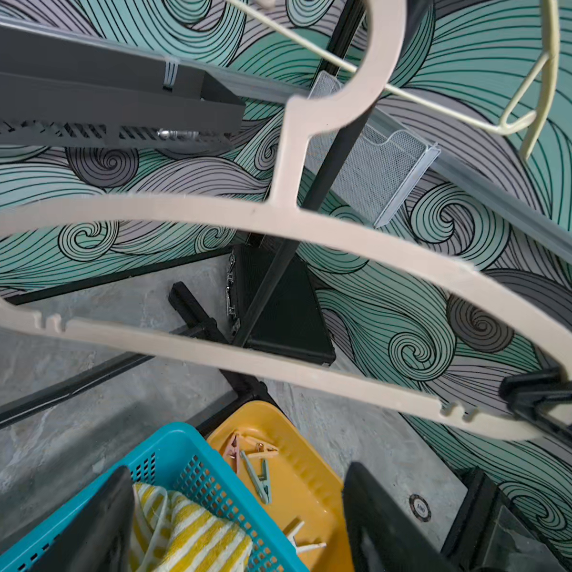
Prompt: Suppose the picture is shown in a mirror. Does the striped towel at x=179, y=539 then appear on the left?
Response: no

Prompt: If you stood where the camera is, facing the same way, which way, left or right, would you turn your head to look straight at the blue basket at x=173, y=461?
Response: left

